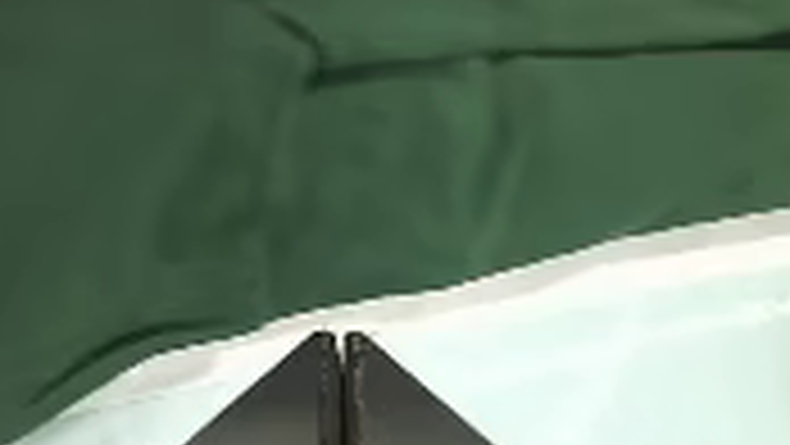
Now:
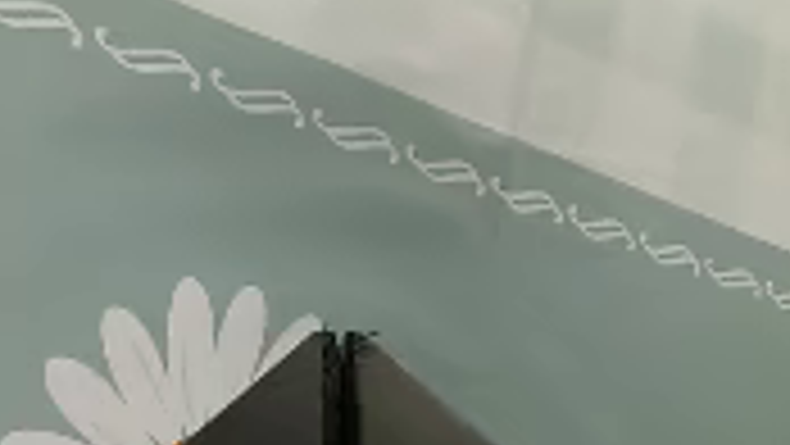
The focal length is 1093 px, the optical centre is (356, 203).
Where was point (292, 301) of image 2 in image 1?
out of view
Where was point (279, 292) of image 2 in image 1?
out of view
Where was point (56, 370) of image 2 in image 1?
out of view
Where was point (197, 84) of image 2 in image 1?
out of view
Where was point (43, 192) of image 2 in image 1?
out of view
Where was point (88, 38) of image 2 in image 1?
out of view
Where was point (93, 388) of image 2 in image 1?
out of view
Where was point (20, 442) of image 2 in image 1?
out of view
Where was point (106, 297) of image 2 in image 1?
out of view
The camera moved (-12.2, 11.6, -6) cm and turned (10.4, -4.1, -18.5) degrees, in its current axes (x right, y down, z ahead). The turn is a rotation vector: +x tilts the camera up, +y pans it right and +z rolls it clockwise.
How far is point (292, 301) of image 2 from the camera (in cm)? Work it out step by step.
Match in image 1: out of view, so can't triangulate
Depth ≈ 31.7 cm
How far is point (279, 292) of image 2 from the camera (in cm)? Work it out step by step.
Match in image 1: out of view, so can't triangulate
Depth ≈ 31.5 cm
